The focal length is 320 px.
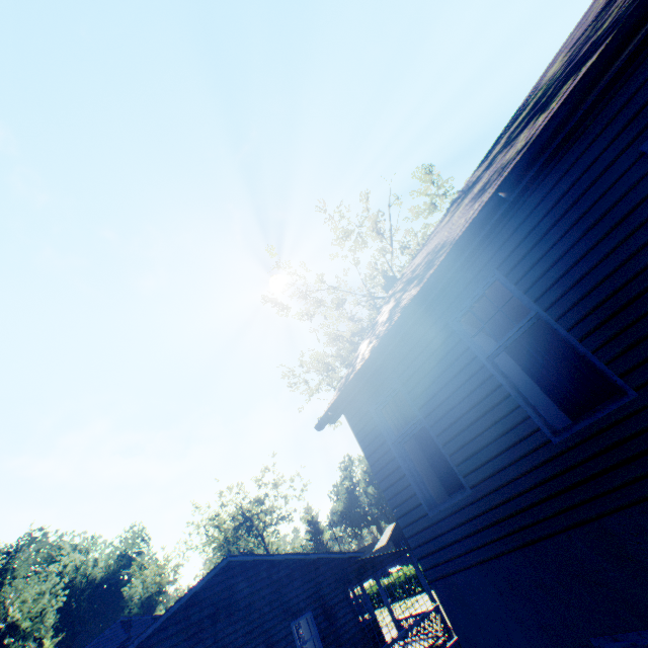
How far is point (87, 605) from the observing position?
6419cm

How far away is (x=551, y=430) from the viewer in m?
3.98

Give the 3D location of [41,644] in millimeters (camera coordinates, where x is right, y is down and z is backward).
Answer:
(-44600, 50504, -51062)

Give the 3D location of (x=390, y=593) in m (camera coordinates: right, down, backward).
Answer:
(6.58, 26.75, -32.12)

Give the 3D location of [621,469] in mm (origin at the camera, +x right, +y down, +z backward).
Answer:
(3139, 1534, -3422)

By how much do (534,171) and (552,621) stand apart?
18.0 ft

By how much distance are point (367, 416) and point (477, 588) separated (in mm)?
3041

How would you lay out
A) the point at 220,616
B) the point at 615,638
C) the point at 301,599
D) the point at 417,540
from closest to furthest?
the point at 615,638 < the point at 417,540 < the point at 220,616 < the point at 301,599

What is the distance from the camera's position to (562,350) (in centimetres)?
413

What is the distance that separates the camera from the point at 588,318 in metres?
3.63

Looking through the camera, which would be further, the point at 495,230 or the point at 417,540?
the point at 417,540

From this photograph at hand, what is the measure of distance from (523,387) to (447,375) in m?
8.01

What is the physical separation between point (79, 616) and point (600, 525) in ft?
318

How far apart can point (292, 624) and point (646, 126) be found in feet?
60.4

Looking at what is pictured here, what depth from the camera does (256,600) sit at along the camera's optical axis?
13617 mm

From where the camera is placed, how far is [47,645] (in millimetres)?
50406

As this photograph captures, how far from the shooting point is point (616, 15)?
12.6 feet

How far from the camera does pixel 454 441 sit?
5004 mm

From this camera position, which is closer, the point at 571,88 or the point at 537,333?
the point at 571,88

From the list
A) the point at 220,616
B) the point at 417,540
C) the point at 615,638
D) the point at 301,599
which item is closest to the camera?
the point at 615,638

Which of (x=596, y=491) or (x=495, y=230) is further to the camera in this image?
(x=495, y=230)

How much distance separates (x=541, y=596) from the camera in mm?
4047

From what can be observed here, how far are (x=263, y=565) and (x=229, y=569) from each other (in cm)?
153
